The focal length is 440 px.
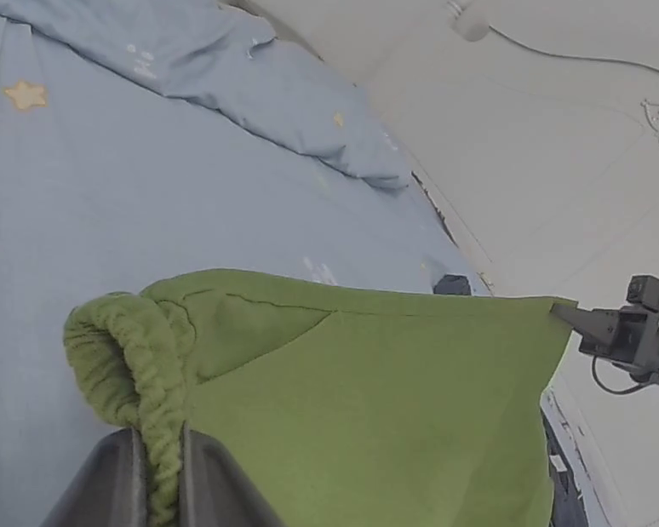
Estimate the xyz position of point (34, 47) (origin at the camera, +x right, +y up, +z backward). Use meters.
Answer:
(-0.240, 0.186, -0.287)

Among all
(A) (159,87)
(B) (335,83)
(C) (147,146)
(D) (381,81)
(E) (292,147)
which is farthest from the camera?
(D) (381,81)

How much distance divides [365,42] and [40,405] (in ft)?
5.201

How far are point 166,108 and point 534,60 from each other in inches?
41.17

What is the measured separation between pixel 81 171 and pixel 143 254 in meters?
0.071

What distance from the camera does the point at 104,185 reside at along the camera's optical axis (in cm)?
26.1

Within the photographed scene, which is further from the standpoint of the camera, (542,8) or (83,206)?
(542,8)

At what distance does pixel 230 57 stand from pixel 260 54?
110 millimetres

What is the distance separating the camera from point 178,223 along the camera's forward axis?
304 millimetres

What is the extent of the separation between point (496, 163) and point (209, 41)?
84.9 centimetres

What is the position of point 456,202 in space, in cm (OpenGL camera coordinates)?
(33.1, 15.0, -117.7)

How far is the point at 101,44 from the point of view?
13.90 inches

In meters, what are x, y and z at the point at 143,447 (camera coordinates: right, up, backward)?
(-0.034, -0.038, -0.080)

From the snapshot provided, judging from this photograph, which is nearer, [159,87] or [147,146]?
[147,146]

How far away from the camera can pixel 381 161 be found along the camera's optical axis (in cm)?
81.4

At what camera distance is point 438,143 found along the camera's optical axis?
4.031 feet

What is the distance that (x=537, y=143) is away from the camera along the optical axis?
1067 millimetres

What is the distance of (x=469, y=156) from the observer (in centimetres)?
117.1

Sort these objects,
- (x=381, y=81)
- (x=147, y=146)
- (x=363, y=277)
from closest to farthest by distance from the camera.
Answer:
(x=147, y=146) < (x=363, y=277) < (x=381, y=81)

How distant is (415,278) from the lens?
2.193ft

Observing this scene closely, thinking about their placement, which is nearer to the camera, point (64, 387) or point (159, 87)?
point (64, 387)

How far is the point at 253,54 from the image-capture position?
58.7 cm

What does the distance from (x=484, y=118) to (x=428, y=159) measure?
0.184 metres
